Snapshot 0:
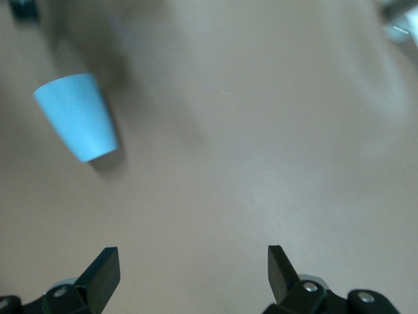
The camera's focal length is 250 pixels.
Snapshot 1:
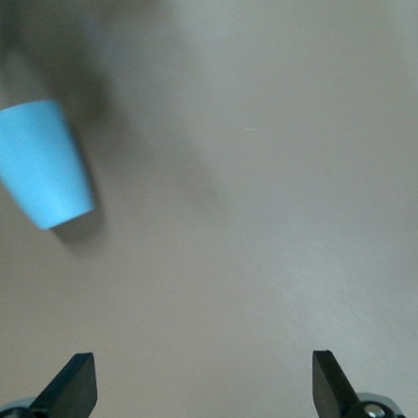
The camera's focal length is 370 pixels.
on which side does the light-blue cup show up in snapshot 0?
left

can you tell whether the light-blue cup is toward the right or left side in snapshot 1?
left

